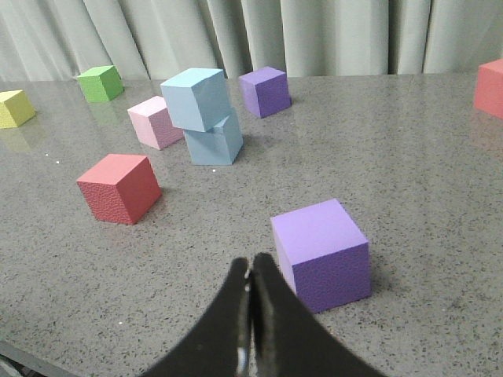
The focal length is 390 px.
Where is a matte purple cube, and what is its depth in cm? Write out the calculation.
Pixel: (322, 247)
Endpoints: (310, 206), (338, 304)
Apparent span = √((338 − 310)² + (304 − 206)²) = 102 px
Actual span ≈ 8.3 cm
Distance from the camera = focal length × actual span / apparent span = 390 × 8.3 / 102 = 31.7 cm
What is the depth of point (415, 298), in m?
0.313
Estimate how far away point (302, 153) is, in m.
0.529
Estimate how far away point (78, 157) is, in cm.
65.2
